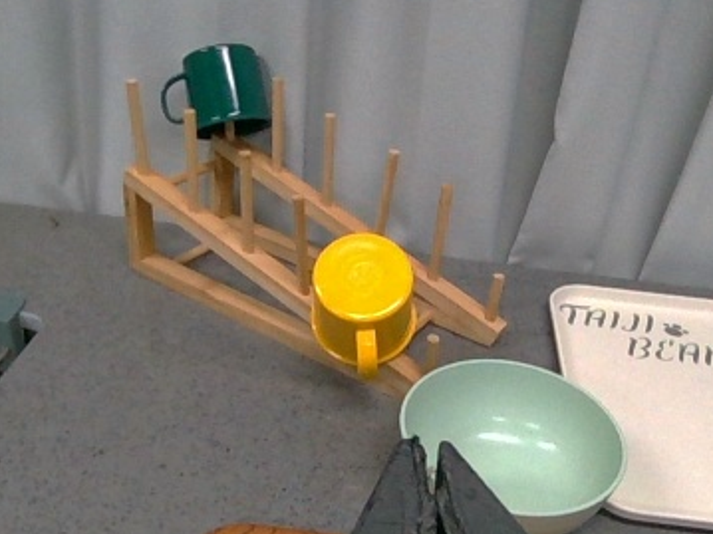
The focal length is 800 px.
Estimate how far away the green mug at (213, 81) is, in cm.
69.3
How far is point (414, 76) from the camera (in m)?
0.70
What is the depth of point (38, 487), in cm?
49.6
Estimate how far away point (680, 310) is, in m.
0.72
